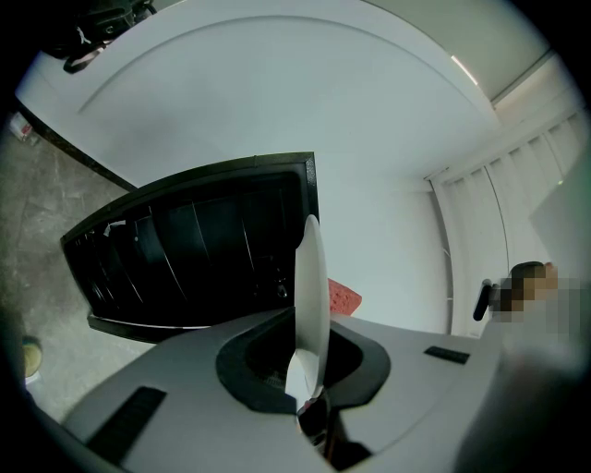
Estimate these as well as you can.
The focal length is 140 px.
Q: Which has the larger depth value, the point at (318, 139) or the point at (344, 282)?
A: the point at (344, 282)
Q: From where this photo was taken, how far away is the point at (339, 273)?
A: 102.0 centimeters
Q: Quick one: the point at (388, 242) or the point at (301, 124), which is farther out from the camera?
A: the point at (388, 242)
